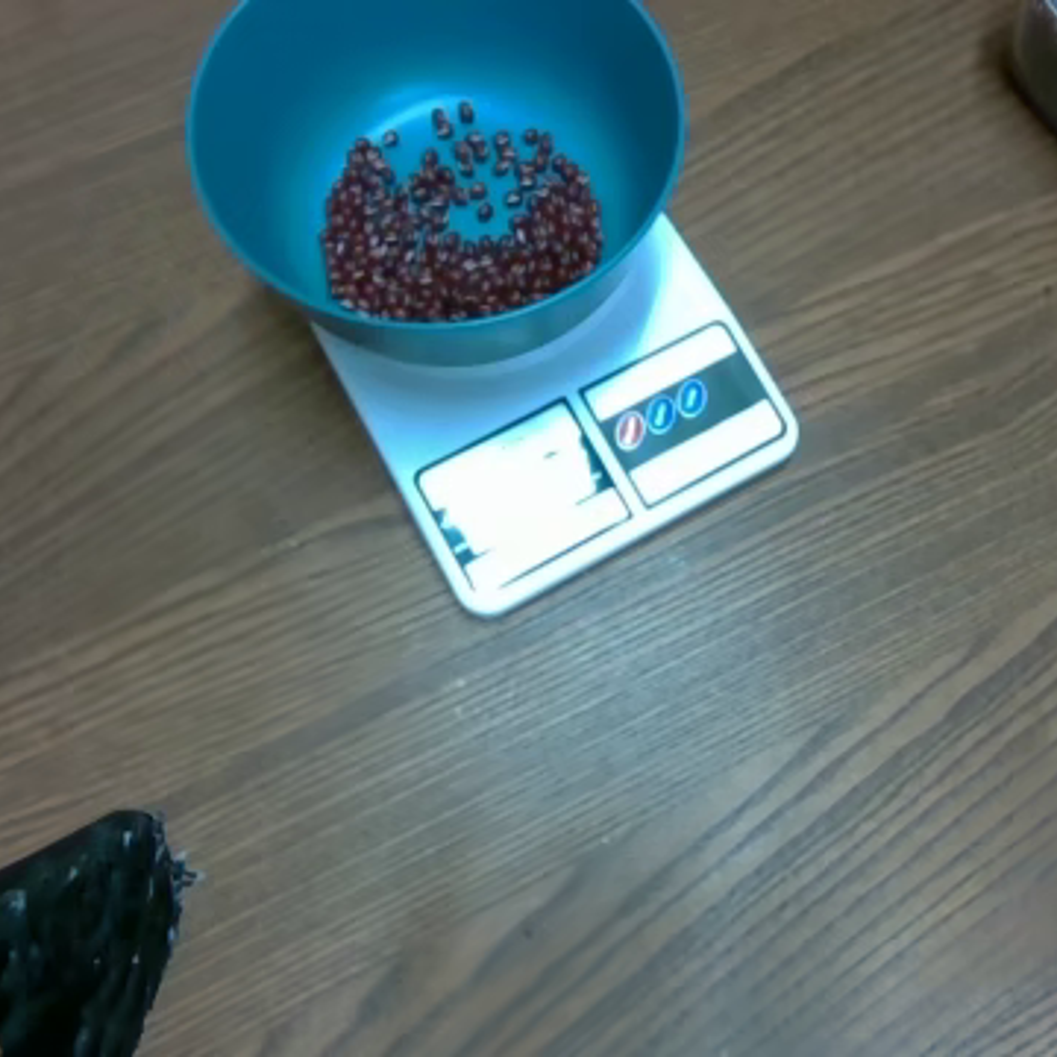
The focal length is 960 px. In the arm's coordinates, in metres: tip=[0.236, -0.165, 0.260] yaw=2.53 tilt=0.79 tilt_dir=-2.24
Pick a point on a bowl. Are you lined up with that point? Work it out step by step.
Bowl: pixel (327, 71)
Going straight down, the gripper lands at: (593, 859)
Offset right in the image ~ -0.111 m
Offset up in the image ~ 0.287 m
Image right, in the arm's axes = (cos(yaw), sin(yaw)) = (cos(2.53), sin(2.53)) = (-0.819, 0.574)
Image up, in the arm's axes = (-sin(yaw), cos(yaw)) = (-0.574, -0.819)
Move = offset right * image right + offset up * image up = -0.111 * (-0.819, 0.574) + 0.287 * (-0.574, -0.819) = (-0.074, -0.299) m
Target = tip + move = (0.236, -0.165) + (-0.074, -0.299) = (0.162, -0.464) m
Distance to move = sqrt((-0.074)**2 + (-0.299)**2) = 0.308 m
Lined up (within 0.02 m)? 0.308 >= 0.02, so no
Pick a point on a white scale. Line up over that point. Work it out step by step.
White scale: pixel (556, 450)
Going straight down, the gripper lands at: (593, 859)
Offset right in the image ~ -0.019 m
Offset up in the image ~ 0.152 m
Image right, in the arm's axes = (cos(yaw), sin(yaw)) = (cos(2.53), sin(2.53)) = (-0.819, 0.574)
Image up, in the arm's axes = (-sin(yaw), cos(yaw)) = (-0.574, -0.819)
Move = offset right * image right + offset up * image up = -0.019 * (-0.819, 0.574) + 0.152 * (-0.574, -0.819) = (-0.072, -0.135) m
Target = tip + move = (0.236, -0.165) + (-0.072, -0.135) = (0.164, -0.300) m
Distance to move = sqrt((-0.072)**2 + (-0.135)**2) = 0.153 m
Lined up to begin with (within 0.02 m)? 0.153 >= 0.02, so no
